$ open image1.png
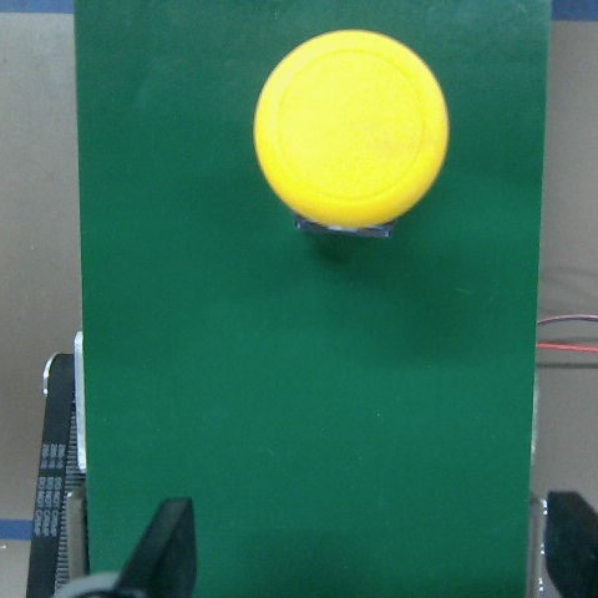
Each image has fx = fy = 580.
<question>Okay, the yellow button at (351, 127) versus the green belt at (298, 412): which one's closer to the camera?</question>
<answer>yellow button</answer>
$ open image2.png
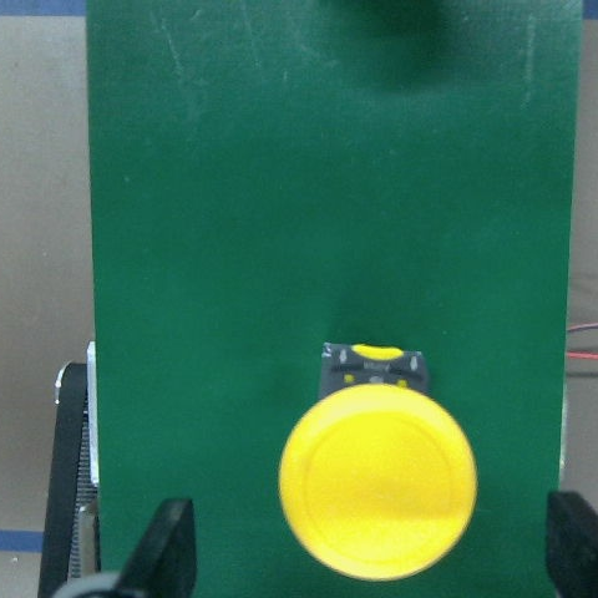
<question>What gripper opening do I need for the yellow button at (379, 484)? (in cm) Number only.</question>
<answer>5</answer>
